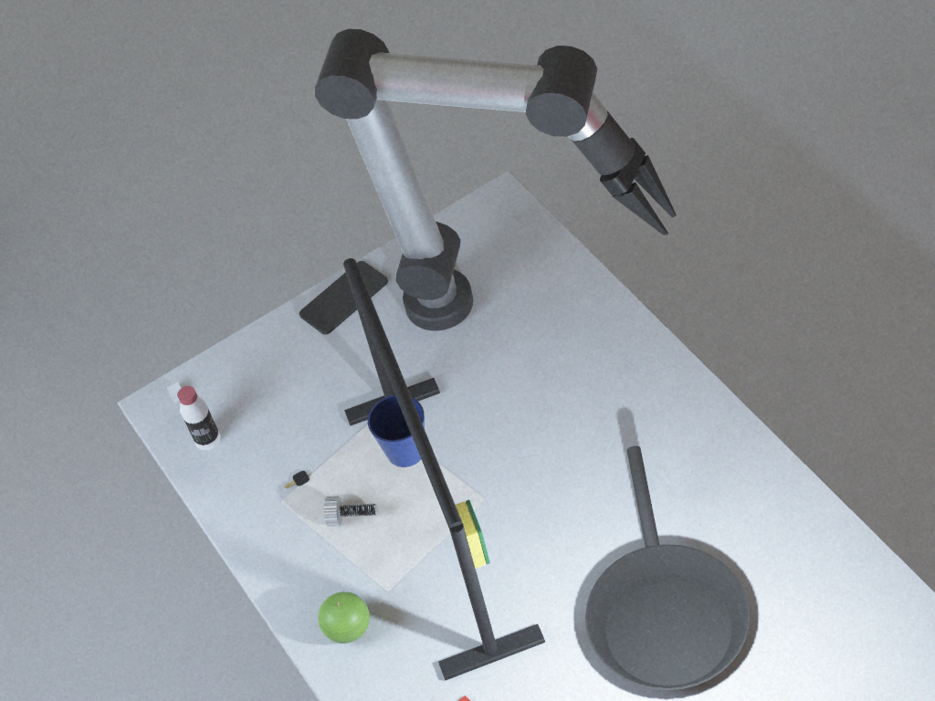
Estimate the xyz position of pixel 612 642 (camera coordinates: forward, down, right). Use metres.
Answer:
(2.537, 0.433, 0.215)

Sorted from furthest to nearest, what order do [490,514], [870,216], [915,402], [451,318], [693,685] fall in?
1. [870,216]
2. [915,402]
3. [451,318]
4. [490,514]
5. [693,685]

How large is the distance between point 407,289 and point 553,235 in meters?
0.32

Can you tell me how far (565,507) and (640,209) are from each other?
0.48m

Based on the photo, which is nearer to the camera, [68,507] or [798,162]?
[68,507]

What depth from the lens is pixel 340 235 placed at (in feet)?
13.37

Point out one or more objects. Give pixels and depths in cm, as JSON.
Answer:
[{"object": "key", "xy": [299, 479], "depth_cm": 279.4}, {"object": "phone", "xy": [340, 300], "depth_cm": 300.8}]

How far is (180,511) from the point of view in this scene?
3.66 metres

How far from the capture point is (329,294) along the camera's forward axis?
302.0 centimetres

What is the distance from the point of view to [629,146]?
2579 millimetres

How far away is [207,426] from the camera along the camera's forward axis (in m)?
2.82

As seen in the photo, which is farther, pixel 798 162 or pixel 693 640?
pixel 798 162

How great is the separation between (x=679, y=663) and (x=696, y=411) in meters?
0.45

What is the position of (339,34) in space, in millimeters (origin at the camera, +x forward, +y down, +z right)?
(2559, -474, -192)

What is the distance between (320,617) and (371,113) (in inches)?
30.02

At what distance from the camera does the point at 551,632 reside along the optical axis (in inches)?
101.01

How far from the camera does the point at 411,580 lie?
2655mm

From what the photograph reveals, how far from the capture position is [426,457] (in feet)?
7.64
